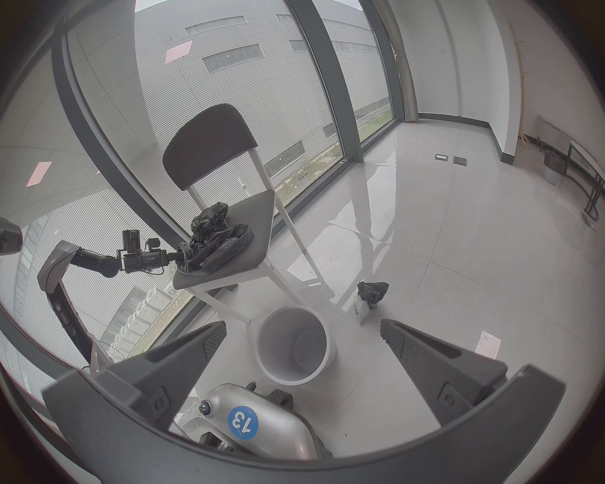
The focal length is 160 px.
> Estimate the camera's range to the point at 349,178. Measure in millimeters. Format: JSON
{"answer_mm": 1270}
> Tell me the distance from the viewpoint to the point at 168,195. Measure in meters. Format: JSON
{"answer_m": 0.662}
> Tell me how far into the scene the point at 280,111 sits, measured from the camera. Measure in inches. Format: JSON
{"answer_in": 35.3}
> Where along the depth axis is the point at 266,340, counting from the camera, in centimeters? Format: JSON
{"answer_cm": 47.6}
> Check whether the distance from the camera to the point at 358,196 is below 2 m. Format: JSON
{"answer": true}
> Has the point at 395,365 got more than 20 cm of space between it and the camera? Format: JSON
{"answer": true}
